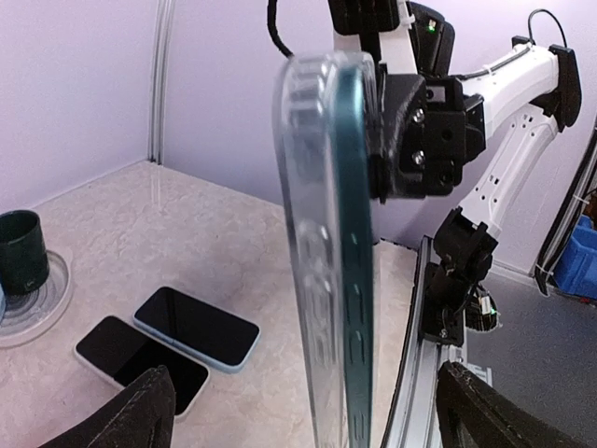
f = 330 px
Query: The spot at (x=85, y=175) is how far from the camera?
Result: About 25.7 inches.
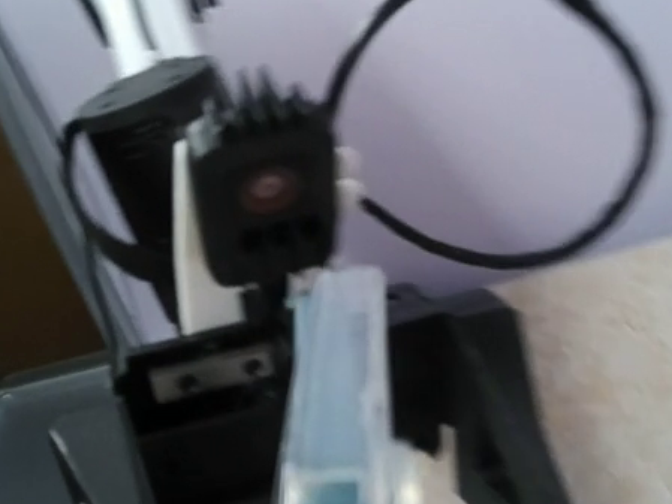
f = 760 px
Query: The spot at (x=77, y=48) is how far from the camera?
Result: About 28.6 inches.
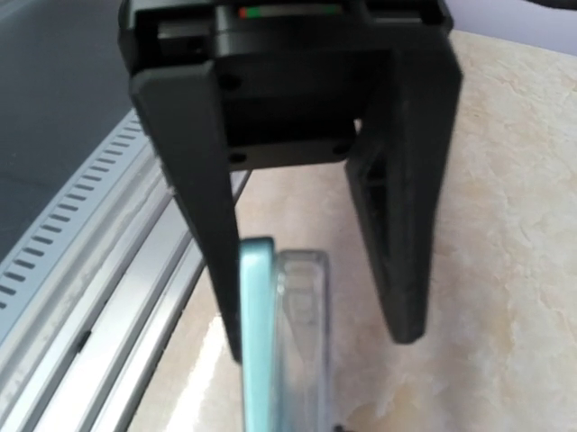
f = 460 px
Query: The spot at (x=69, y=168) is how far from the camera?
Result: About 13.5 inches.
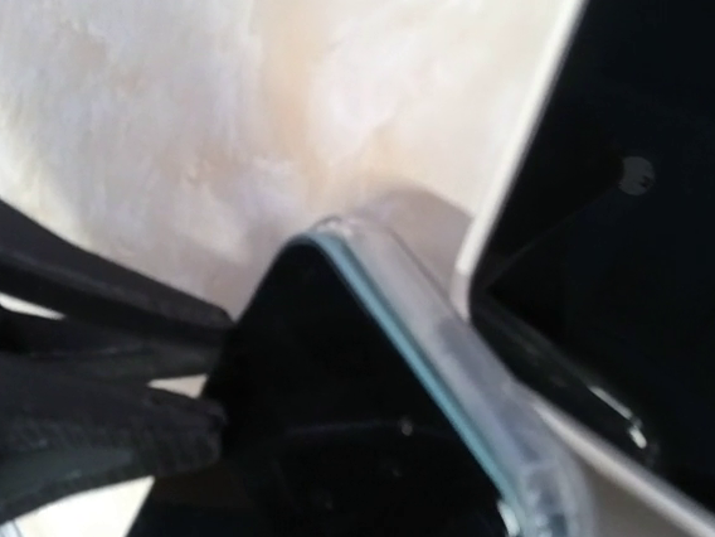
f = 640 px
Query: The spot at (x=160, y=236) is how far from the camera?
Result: About 6.5 inches.
